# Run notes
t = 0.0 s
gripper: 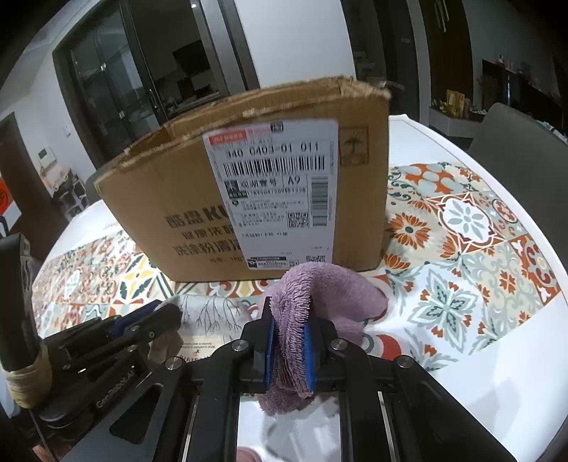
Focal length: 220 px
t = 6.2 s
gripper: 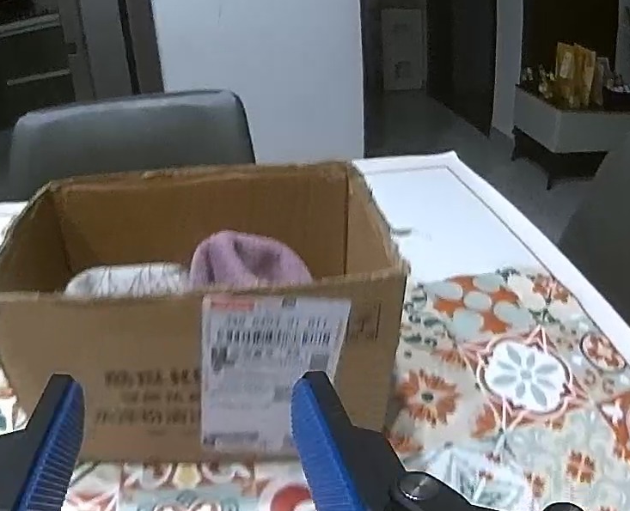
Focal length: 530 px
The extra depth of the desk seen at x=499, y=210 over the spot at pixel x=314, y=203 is 242 millimetres.
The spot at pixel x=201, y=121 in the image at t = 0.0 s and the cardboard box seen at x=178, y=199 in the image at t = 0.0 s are 147 millimetres apart.
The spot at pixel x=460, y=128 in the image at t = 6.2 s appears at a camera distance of 3035 millimetres.
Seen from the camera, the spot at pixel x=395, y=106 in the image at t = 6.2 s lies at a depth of 3356 millimetres.
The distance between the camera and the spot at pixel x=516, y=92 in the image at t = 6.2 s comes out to 2433 millimetres.
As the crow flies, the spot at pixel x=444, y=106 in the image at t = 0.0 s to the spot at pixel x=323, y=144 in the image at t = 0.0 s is 2414 millimetres.
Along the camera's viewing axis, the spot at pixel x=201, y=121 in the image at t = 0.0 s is 222 millimetres out.
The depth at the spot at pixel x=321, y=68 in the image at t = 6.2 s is 1475 millimetres.
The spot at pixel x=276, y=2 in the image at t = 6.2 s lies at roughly 1345 millimetres from the camera.
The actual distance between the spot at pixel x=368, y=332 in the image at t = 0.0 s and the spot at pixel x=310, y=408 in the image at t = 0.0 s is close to 75 millimetres.
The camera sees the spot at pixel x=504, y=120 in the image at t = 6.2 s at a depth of 2700 millimetres.
